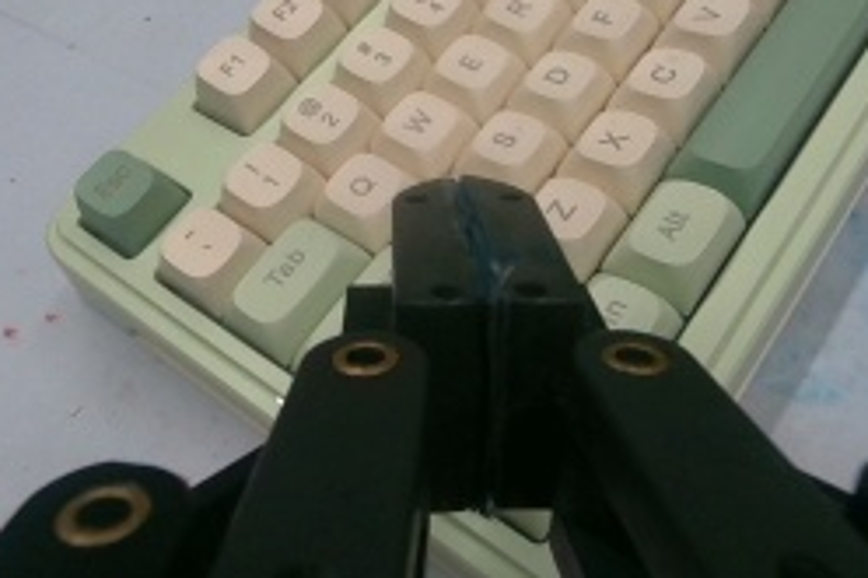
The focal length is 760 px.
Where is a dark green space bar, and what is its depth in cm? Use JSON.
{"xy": [743, 145], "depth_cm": 14.0}
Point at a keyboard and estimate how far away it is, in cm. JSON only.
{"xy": [645, 43], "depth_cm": 16.2}
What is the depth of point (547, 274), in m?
0.089
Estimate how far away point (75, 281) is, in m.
0.172
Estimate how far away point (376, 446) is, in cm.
6.5
